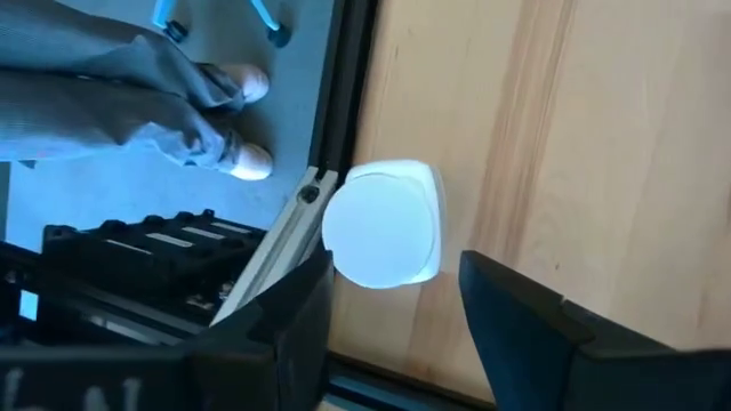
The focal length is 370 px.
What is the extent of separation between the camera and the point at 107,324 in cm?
22.3

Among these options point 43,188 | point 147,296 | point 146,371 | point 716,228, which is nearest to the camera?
point 146,371

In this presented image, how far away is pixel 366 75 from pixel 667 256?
16.6 centimetres

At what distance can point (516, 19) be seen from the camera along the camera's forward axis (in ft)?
0.578

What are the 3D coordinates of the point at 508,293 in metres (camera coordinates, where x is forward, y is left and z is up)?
(0.079, -0.031, -0.019)

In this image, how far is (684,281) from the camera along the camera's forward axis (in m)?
0.161

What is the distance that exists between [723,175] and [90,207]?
1488 millimetres

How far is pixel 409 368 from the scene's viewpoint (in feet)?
0.650

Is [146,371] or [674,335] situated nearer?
[146,371]

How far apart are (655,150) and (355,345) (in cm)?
17.4

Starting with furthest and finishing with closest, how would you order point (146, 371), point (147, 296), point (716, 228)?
point (147, 296) > point (716, 228) > point (146, 371)

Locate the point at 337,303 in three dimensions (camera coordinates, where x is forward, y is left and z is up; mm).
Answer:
(209, 15, -56)

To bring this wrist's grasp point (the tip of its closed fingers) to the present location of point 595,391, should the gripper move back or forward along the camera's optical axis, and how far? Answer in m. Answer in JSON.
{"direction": "back", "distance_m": 0.054}

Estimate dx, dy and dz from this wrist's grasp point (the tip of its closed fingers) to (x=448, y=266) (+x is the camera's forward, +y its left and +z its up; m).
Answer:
(0.081, -0.033, -0.013)

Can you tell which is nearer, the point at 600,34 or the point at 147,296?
the point at 600,34

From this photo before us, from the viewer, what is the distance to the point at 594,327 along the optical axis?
0.204 ft

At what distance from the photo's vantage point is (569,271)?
174 mm

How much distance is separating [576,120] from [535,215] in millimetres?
47

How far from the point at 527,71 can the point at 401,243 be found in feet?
0.393

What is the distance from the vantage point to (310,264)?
0.093 m

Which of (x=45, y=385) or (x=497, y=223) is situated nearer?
(x=45, y=385)

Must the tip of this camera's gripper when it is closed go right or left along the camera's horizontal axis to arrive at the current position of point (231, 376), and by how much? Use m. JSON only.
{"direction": "left", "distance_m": 0.026}

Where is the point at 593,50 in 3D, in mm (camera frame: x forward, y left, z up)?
(167, -105, 70)

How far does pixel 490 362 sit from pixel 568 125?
128mm

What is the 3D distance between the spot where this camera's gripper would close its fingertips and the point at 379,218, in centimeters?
1.6

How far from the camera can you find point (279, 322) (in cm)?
6.4

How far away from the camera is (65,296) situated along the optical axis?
0.233m
